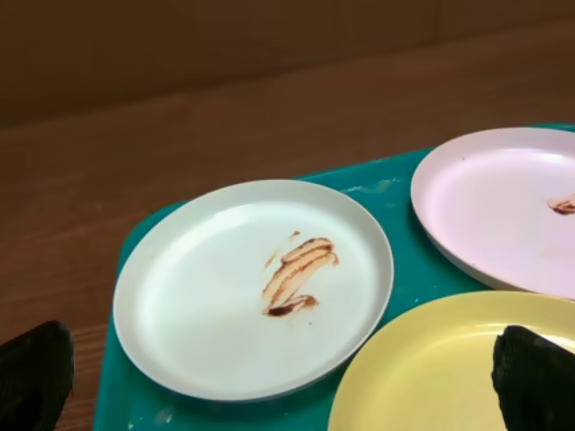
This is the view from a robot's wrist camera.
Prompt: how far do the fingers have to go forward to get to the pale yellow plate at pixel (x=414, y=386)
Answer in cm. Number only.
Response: 8.6

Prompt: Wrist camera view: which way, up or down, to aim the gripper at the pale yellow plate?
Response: down

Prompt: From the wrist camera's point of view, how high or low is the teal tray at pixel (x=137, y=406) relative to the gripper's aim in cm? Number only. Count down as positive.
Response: +14.5

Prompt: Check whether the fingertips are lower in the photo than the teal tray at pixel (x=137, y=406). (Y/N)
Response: N.

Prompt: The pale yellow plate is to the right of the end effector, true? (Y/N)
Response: Y.

